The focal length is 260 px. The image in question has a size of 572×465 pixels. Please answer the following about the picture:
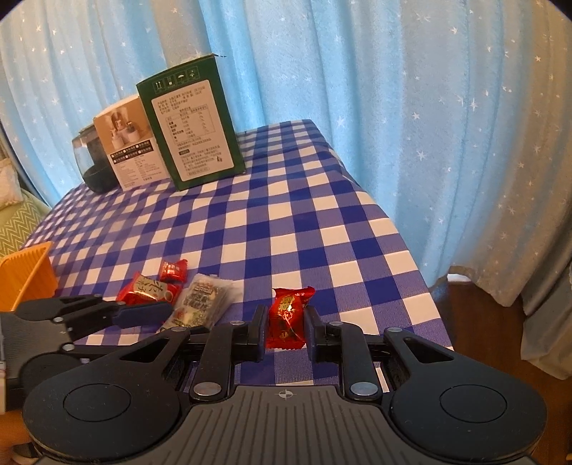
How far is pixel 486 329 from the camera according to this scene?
0.840 m

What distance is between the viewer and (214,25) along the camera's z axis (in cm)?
49.1

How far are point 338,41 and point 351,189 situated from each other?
0.469 metres

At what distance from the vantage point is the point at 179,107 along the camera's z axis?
33.8 centimetres

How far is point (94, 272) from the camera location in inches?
12.50

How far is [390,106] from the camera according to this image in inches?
22.45

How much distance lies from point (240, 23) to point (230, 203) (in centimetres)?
53.4

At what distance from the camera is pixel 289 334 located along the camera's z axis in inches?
5.28

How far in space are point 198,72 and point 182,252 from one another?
10.11 inches

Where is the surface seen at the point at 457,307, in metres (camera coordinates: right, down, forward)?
(0.729, 0.253, 0.947)

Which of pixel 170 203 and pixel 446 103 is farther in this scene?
pixel 446 103

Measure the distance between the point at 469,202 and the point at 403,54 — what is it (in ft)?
1.635

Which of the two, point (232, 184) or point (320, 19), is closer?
point (232, 184)

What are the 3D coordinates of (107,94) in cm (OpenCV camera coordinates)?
(-58.5, -50.5, 62.7)

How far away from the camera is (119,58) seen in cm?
53.8

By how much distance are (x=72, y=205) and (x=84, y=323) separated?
1.949 ft

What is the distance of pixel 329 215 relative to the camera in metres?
0.308

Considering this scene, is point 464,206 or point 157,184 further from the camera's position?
point 464,206

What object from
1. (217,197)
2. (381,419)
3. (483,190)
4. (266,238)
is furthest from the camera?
(483,190)

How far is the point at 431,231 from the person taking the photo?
0.772m

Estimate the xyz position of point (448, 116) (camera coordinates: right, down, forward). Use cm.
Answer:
(40.9, -32.8, 52.0)

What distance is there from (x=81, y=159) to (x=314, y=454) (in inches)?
28.40

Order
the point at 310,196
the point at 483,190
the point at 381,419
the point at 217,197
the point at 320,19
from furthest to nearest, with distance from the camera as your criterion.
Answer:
the point at 483,190 → the point at 320,19 → the point at 217,197 → the point at 310,196 → the point at 381,419
